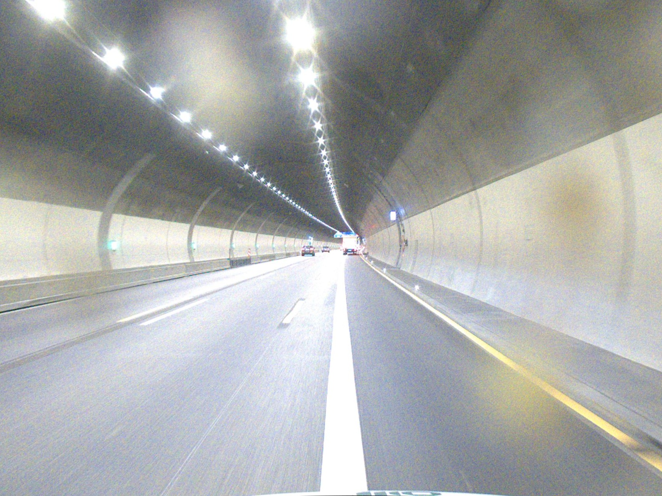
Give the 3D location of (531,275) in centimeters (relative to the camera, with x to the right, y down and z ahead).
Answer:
(422, 54, 1394)

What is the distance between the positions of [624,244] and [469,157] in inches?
367

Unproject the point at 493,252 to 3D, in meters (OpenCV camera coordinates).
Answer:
(4.36, 0.11, 17.82)

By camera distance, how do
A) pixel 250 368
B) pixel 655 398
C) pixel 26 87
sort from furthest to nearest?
pixel 26 87
pixel 250 368
pixel 655 398

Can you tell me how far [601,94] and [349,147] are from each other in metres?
28.9

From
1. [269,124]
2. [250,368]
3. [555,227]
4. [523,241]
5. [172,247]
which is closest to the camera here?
[250,368]

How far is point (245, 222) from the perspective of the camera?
263ft

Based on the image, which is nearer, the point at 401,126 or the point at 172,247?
the point at 401,126

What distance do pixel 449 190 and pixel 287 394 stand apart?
1708 cm

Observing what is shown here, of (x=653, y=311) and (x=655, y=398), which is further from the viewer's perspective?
(x=653, y=311)

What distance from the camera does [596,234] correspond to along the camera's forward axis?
417 inches

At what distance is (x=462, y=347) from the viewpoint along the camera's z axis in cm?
1052

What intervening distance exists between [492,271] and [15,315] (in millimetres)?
11379

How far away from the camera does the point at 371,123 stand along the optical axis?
27836 mm

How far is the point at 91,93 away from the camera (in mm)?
24767

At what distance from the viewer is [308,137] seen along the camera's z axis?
4150 cm

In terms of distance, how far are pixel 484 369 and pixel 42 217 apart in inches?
977

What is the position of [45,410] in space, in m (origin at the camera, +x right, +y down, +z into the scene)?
(-2.60, 1.41, 6.18)

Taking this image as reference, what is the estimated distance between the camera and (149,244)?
44515 millimetres

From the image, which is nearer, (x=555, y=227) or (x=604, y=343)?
(x=604, y=343)

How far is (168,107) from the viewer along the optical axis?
30.5 meters

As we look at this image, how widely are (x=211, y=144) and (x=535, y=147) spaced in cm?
2979

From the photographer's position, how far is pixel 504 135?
1451cm
